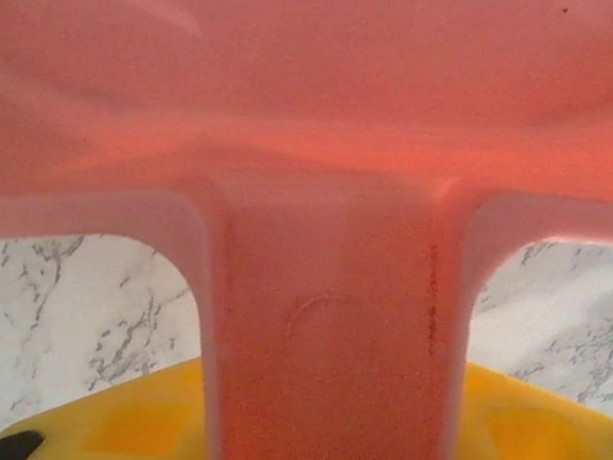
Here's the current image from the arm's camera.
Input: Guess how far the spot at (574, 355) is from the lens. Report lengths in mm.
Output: approx. 130 millimeters
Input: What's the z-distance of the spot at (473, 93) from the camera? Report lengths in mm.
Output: approx. 97 millimeters
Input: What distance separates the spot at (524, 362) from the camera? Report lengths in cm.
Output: approx. 13.1 centimeters
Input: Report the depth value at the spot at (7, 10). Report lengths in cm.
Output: approx. 9.3 centimeters
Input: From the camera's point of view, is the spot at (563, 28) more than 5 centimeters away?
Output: yes
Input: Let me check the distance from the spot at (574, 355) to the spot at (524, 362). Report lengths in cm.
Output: approx. 1.2 centimeters
